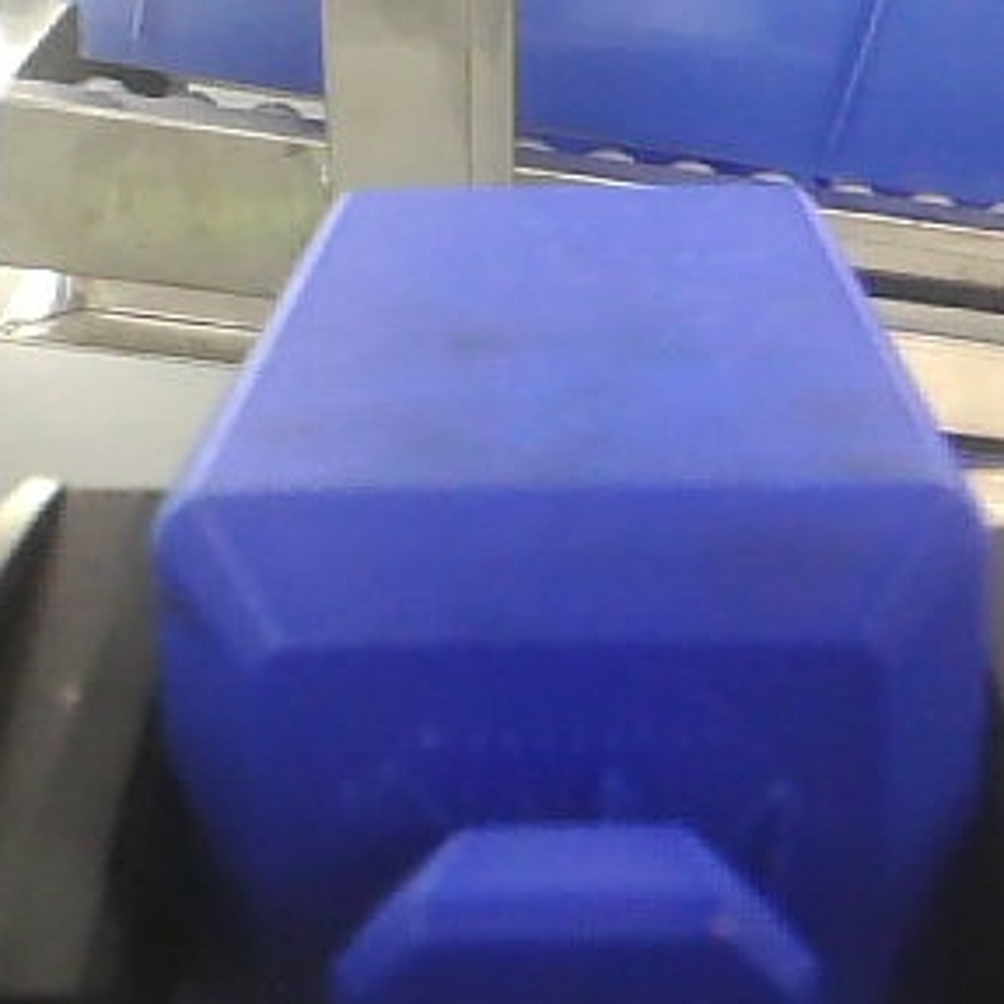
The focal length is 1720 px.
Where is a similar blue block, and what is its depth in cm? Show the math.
Pixel: (596, 970)
Endpoints: (334, 998), (816, 998)
Span in the image = 816 - 334 = 482 px
Physical span ≈ 2.1 cm
Depth = focal length × physical span / span in the image = 1720 × 2.1 / 482 = 7.5 cm
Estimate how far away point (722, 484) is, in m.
0.083
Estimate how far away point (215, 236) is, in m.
0.634
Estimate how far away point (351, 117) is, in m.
0.565
